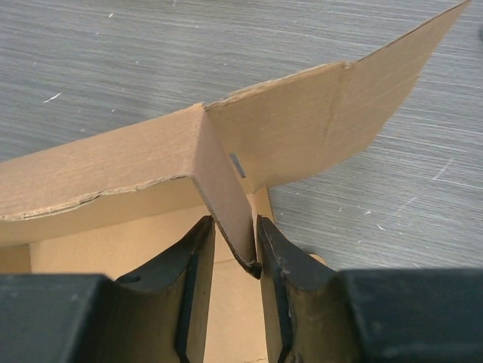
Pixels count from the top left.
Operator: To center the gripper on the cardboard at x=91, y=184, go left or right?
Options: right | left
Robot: left
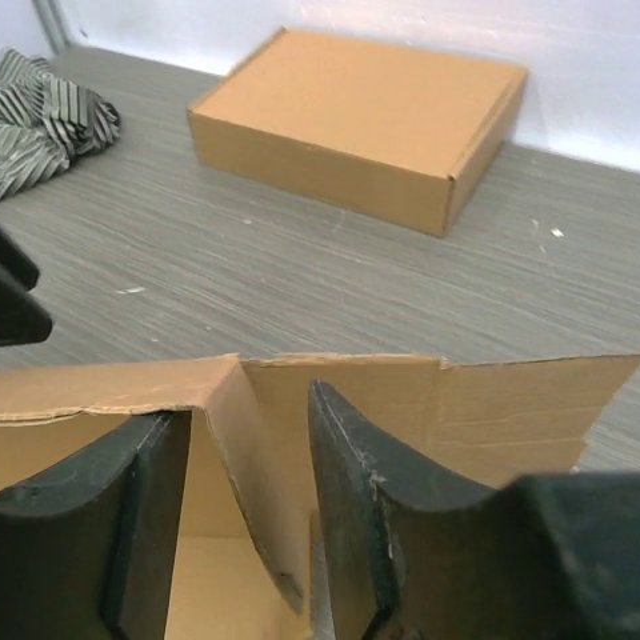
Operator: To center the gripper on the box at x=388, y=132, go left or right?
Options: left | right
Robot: right
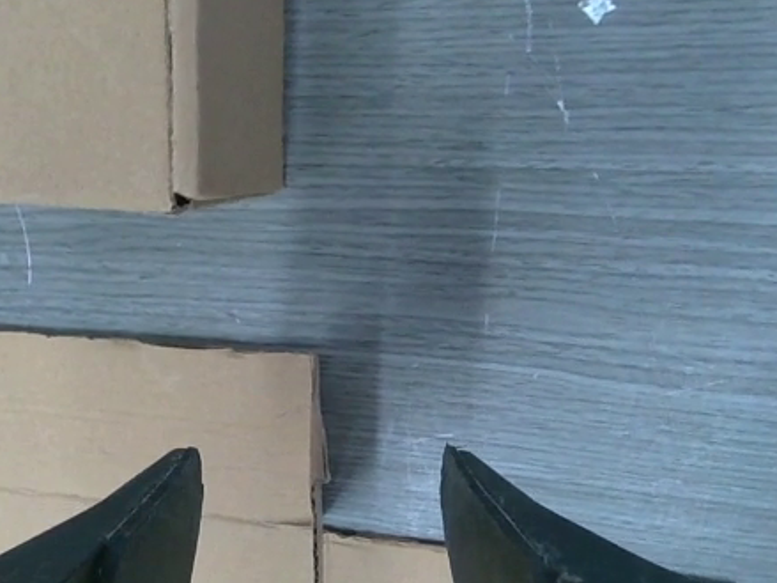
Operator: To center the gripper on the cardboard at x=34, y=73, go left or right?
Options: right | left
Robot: left
